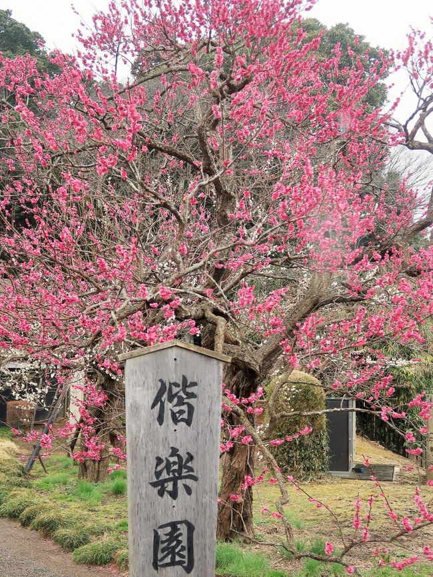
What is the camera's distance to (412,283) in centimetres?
742

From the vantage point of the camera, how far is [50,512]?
682cm

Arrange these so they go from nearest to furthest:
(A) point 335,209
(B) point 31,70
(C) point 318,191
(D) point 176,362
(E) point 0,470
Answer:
(D) point 176,362
(C) point 318,191
(A) point 335,209
(B) point 31,70
(E) point 0,470

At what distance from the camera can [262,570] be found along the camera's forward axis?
187 inches

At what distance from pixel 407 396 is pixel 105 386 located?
21.2 ft

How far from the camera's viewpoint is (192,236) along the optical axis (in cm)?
646

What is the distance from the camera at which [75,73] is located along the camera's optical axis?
509 cm

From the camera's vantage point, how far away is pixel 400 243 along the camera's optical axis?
19.1 ft

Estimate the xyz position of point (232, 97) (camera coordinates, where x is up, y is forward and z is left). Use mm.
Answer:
(1722, 5000, -147)

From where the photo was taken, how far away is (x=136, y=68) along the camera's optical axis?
6.87m

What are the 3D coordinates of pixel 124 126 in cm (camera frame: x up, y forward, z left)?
(143, 490, 82)

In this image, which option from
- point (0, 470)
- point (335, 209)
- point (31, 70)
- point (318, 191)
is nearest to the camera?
point (318, 191)

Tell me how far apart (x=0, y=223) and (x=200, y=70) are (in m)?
7.12

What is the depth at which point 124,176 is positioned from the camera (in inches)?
154

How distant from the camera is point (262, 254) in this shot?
643 cm

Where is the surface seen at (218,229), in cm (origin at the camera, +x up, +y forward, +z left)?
(51, 479, -1)

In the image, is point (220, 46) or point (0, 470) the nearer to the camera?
point (220, 46)

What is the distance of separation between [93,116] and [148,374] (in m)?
2.59

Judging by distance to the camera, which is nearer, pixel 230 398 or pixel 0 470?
pixel 230 398

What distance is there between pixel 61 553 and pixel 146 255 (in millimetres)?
3379

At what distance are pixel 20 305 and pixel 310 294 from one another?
2.76m

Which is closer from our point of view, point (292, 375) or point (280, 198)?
point (280, 198)

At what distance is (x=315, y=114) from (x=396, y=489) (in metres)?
5.72
